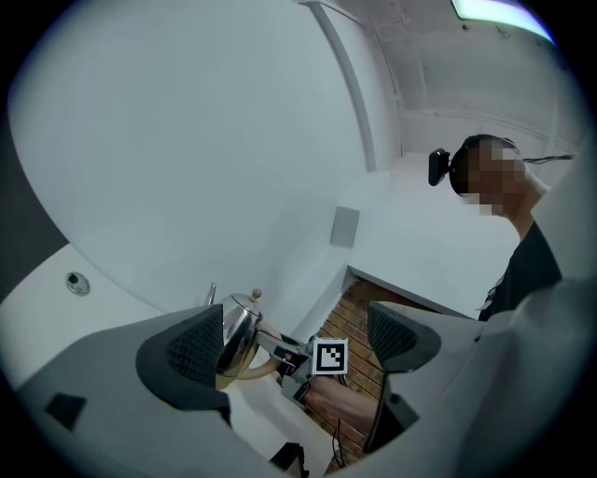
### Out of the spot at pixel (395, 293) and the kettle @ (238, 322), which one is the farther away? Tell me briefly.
The spot at pixel (395, 293), I'd say.

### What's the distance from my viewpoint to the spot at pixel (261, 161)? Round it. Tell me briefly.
Around 0.43 m.

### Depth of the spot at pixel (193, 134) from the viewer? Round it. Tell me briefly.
It's roughly 0.27 m from the lens.

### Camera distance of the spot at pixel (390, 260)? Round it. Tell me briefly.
I'd estimate 0.64 m.

